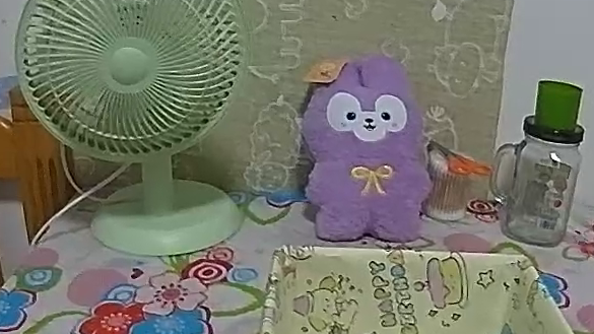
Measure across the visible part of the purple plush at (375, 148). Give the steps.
True span ≈ 13.1 cm
Endpoints: (310, 153), (424, 146)
Span in pixels = √((424 - 310)² + (153 - 146)²) = 114 px
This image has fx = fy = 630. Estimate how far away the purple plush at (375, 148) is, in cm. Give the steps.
Distance from the camera = focal length · true span / span in pixels = 630 · 13.1 / 114 = 72.4 cm
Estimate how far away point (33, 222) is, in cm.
78.6
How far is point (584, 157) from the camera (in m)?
0.824
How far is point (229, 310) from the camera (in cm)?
56.4
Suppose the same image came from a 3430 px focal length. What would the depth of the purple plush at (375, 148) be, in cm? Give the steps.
Distance from the camera = focal length · true span / span in pixels = 3430 · 13.1 / 114 = 394.1 cm
